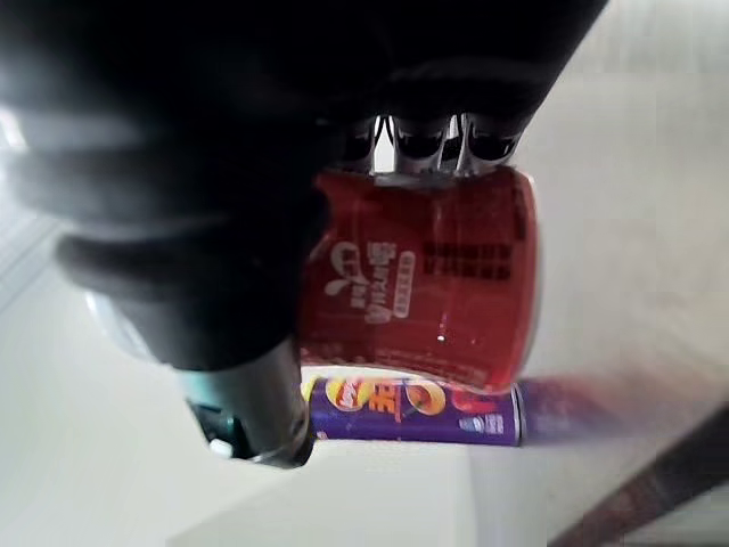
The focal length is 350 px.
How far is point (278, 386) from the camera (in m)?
0.078
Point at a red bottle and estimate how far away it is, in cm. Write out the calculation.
Location: (422, 272)
Edges: (412, 370), (430, 181)
Size in pixels = sqrt((430 - 412)^2 + (370 - 181)^2) = 190 px
Physical size ≈ 5.1 cm
Depth = focal length * physical size / size in pixels = 350 * 5.1 / 190 = 9.4 cm
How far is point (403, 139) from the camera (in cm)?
12.4
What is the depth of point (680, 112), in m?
0.137
